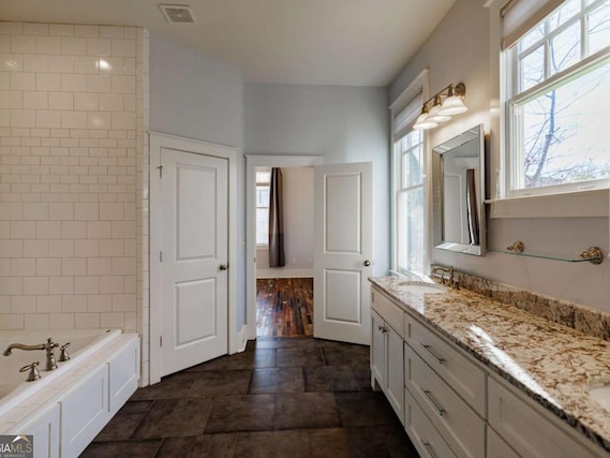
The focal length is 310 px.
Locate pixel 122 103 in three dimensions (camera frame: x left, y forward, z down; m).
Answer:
(1.48, 2.50, -1.02)

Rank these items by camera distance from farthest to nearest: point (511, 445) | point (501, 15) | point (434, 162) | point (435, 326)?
1. point (434, 162)
2. point (501, 15)
3. point (435, 326)
4. point (511, 445)

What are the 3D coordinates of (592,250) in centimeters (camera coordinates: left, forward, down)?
(-111, 117, 8)

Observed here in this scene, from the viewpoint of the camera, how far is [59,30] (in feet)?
8.06

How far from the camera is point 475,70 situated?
6.37 feet

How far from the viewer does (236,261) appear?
3.12m

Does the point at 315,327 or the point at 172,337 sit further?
the point at 315,327

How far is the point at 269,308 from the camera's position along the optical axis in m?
4.75

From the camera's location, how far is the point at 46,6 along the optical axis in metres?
2.26

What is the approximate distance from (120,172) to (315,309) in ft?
7.65

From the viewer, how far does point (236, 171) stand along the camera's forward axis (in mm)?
3083

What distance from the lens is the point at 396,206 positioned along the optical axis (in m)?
3.33

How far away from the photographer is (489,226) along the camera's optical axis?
70.5 inches

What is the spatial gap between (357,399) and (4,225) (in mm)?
3041

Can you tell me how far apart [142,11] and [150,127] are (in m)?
0.82

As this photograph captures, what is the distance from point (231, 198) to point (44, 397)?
6.45ft

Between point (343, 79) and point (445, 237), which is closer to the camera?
point (445, 237)

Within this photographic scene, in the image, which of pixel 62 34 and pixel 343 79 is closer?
pixel 62 34

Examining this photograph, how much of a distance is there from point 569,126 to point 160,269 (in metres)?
2.80

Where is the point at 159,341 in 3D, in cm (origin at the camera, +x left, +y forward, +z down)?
(122, 258, 94)

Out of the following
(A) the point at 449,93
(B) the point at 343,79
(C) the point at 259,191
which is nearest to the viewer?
(A) the point at 449,93

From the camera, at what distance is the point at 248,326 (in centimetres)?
343

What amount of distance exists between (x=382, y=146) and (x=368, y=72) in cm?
79
